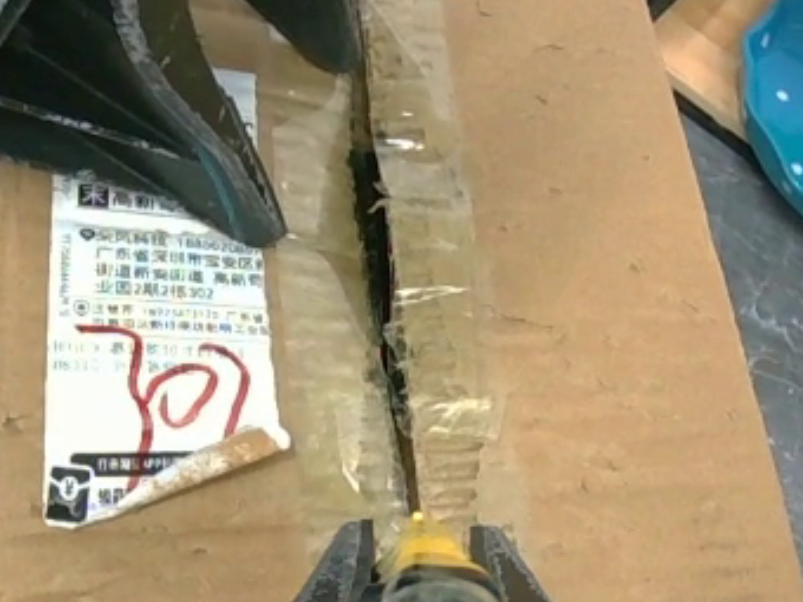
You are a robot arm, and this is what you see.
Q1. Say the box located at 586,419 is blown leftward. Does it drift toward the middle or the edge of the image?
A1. the middle

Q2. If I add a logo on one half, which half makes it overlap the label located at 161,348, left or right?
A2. left

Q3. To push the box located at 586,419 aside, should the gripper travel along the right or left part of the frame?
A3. right

